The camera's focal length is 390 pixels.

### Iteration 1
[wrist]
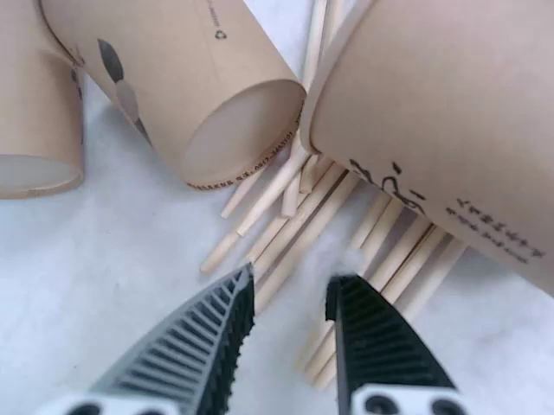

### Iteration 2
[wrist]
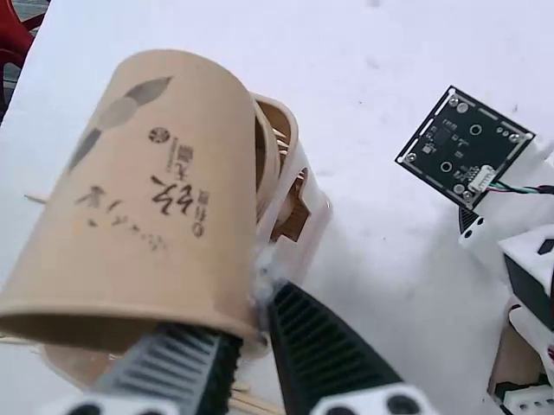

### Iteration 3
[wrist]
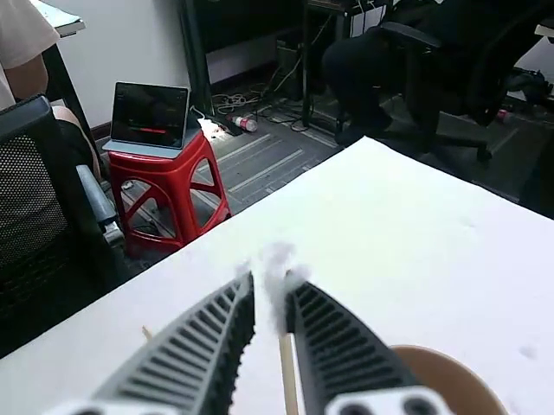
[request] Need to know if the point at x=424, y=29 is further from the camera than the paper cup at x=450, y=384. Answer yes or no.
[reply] Yes
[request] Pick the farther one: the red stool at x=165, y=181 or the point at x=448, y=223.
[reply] The red stool at x=165, y=181
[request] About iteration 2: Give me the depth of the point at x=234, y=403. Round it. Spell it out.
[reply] Thirty centimetres
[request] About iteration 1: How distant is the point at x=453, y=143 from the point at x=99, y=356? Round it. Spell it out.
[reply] Fifteen centimetres
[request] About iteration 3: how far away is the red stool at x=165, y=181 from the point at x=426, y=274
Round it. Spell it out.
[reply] Ninety-seven centimetres
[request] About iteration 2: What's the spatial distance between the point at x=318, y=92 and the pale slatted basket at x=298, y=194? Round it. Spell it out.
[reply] Sixteen centimetres
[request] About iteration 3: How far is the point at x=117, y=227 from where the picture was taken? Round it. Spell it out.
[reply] Seventy-one centimetres
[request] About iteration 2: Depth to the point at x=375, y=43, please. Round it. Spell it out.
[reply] Thirty-four centimetres
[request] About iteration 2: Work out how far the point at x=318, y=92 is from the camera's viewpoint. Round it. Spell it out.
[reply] Thirty-five centimetres
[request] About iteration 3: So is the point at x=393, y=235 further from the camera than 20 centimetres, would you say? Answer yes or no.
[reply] Yes
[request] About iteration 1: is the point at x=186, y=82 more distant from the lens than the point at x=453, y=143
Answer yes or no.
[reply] Yes
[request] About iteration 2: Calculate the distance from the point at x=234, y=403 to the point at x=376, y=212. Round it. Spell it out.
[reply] Eighteen centimetres
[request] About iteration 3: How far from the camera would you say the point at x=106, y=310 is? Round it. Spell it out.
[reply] Forty-three centimetres
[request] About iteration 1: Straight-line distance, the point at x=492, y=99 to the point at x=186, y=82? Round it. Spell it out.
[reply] Eight centimetres
